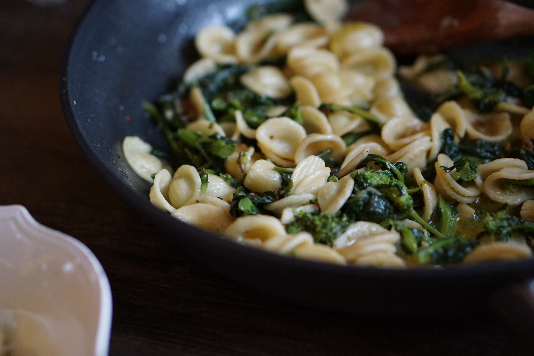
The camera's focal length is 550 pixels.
* **the green stem located at 425,224 camera distance:** 8.8 in
